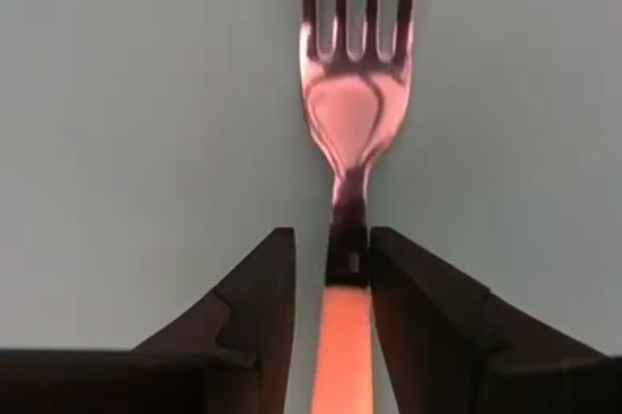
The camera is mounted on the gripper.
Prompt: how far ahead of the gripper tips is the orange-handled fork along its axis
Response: ~1.0 cm

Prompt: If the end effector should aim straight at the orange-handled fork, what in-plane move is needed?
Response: right 0.6 cm, then up 3.3 cm

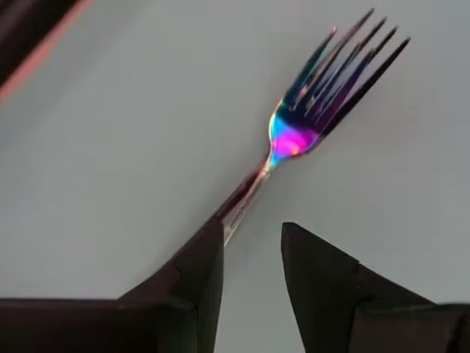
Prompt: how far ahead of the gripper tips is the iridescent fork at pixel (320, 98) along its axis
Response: ~6.1 cm

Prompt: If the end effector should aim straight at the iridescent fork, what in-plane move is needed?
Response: right 3.7 cm, then up 4.0 cm

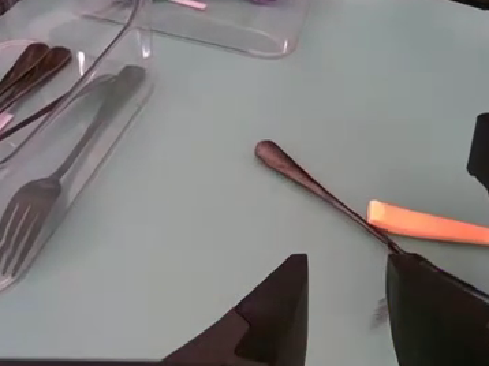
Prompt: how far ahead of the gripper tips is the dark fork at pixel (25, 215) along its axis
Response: ~16.1 cm

